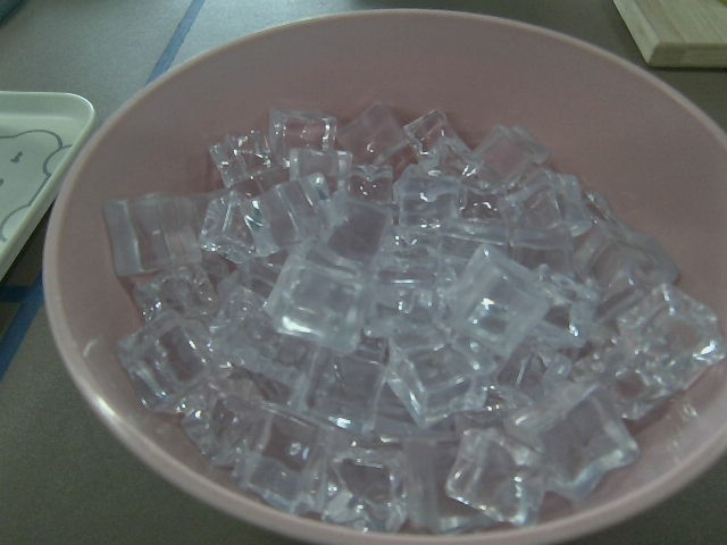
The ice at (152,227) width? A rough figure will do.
approximately 3 cm
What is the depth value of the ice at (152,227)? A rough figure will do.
approximately 18 cm
